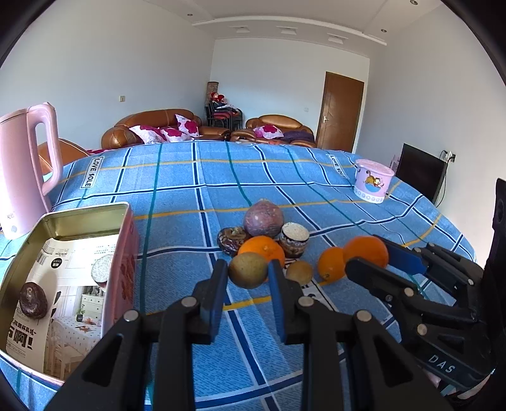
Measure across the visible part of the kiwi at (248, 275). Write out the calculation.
Physical size: about 2.4 cm
Opposite edges: (248, 252), (248, 288)
Size in the image = 288 - 252 = 36 px
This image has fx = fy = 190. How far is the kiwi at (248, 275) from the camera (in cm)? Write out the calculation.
Distance from the camera = focal length * physical size / size in the image = 190 * 2.4 / 36 = 12.7 cm
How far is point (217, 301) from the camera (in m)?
0.08
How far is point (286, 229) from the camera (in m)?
0.21
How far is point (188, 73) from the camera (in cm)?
293.9
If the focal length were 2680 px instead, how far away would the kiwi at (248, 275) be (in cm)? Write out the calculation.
Distance from the camera = focal length * physical size / size in the image = 2680 * 2.4 / 36 = 178.7 cm
